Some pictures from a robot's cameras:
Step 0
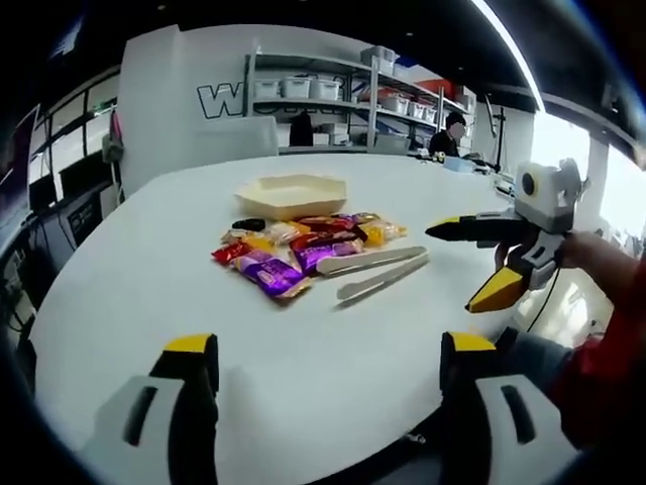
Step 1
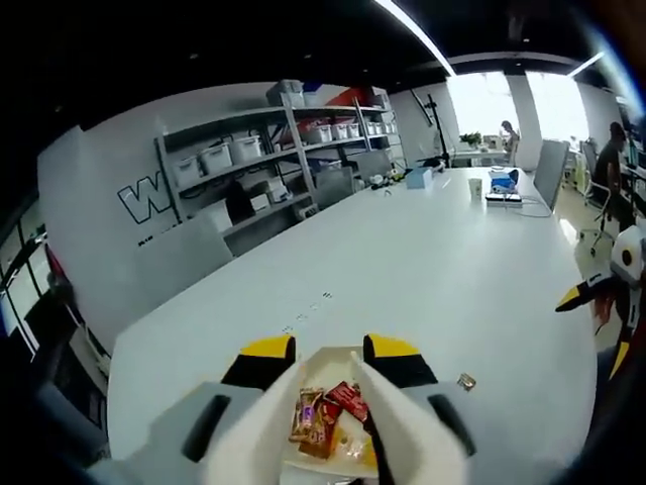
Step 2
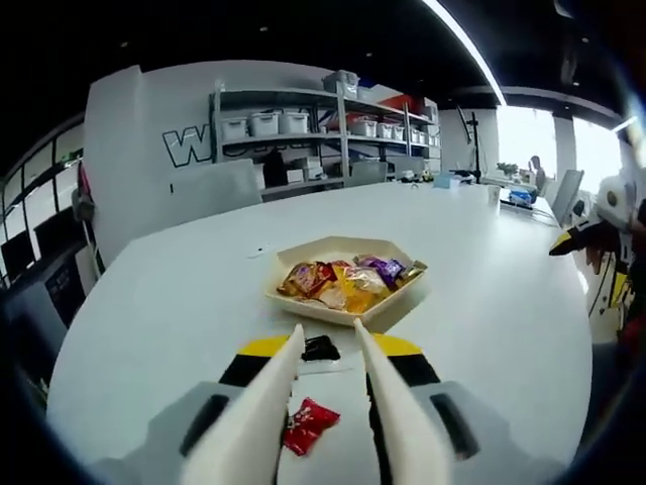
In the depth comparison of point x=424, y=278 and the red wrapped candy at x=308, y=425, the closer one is the red wrapped candy at x=308, y=425.
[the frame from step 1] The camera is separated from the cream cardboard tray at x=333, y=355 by 299 mm.
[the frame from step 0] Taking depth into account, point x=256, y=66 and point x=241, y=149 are 1718 mm apart.
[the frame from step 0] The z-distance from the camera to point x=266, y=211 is 308 mm.
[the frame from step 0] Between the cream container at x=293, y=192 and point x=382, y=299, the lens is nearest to point x=382, y=299.
